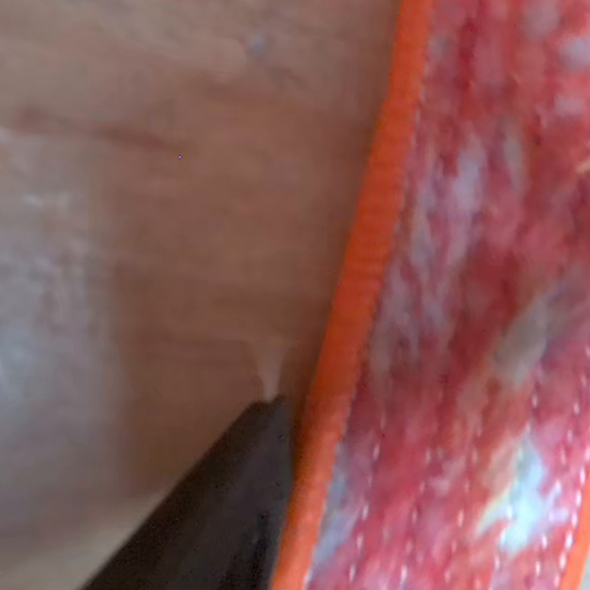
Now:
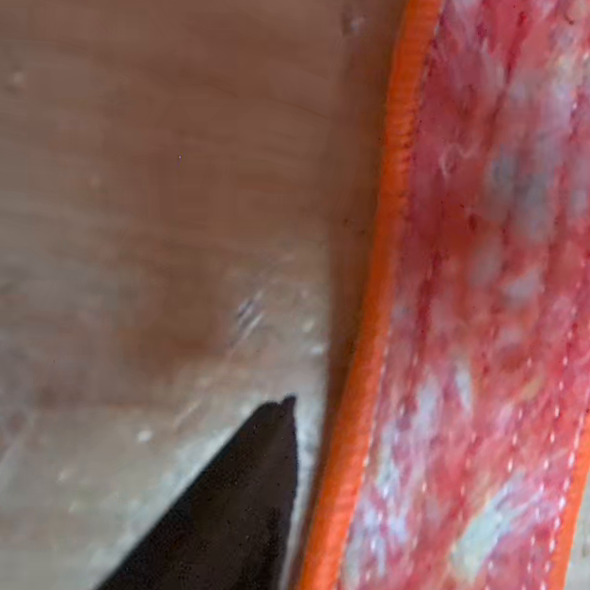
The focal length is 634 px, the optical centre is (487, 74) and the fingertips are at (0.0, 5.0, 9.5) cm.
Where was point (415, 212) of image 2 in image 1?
out of view
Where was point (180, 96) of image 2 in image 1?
out of view
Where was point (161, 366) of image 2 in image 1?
[163, 94]
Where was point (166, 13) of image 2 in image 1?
out of view
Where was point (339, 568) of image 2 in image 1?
[366, 347]
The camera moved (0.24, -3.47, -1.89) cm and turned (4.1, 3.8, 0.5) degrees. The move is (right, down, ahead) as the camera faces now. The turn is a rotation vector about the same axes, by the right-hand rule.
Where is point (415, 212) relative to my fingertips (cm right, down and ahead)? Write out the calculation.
Match in image 1: out of view, so can't triangulate
Estimated depth ~ 11.5 cm
Right of the camera = (x - centre x) * depth / focal length = (415 - 487) * 11.5 / 634 = -1.3 cm
Down from the camera = (y - centre y) * depth / focal length = (212 - 74) * 11.5 / 634 = 2.5 cm
Offset = (right, down, depth) - fingertips = (-1.3, 2.5, 11.5) - (0.0, 5.0, 9.5) = (-1.3, -2.5, 2.0) cm
Is that point where the fingertips would close? no
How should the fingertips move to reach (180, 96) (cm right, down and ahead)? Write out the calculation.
Match in image 1: out of view, so can't triangulate
Estimated depth ~ 10.2 cm
Right of the camera = (x - centre x) * depth / focal length = (180 - 487) * 10.2 / 634 = -4.9 cm
Down from the camera = (y - centre y) * depth / focal length = (96 - 74) * 10.2 / 634 = 0.4 cm
Offset = (right, down, depth) - fingertips = (-4.9, 0.4, 10.2) - (0.0, 5.0, 9.5) = (-4.9, -4.6, 0.7) cm
Is that point where the fingertips would close? no
